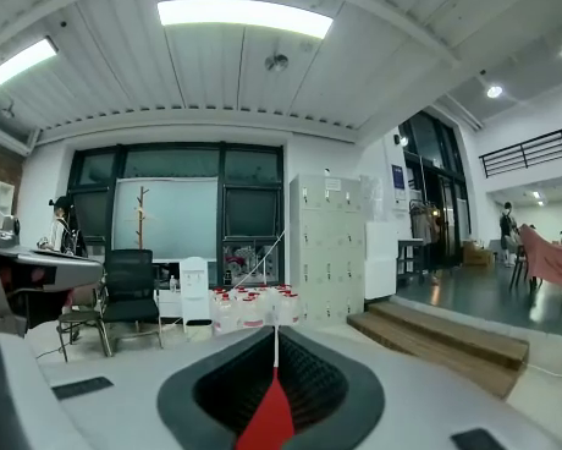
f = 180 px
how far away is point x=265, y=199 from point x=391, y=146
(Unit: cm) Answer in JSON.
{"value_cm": 267}
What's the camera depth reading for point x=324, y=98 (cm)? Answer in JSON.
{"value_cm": 213}
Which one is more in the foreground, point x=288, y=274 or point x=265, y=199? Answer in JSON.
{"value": "point x=288, y=274"}
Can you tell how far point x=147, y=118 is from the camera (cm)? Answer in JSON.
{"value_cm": 202}
